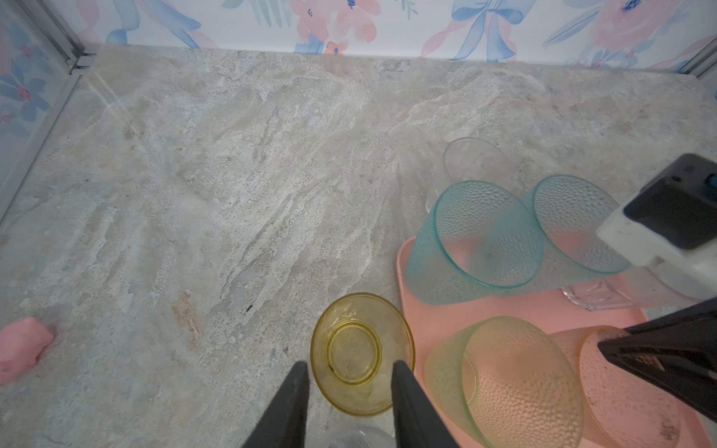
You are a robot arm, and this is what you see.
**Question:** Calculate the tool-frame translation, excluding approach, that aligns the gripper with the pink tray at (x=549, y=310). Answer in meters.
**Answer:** Right by 0.220 meters, down by 0.112 meters

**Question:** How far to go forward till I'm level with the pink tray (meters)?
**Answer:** Approx. 0.147 meters

